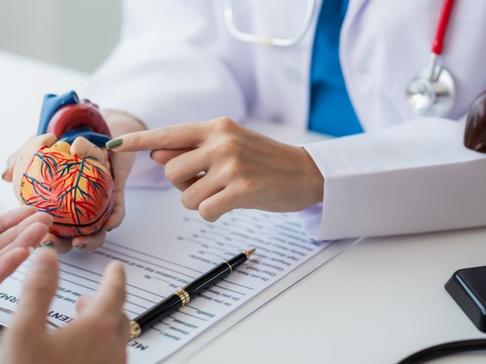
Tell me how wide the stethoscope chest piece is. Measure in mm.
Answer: 50 mm.
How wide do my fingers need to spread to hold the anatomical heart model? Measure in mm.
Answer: 87 mm.
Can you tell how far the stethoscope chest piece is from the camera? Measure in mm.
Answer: 1088 mm.
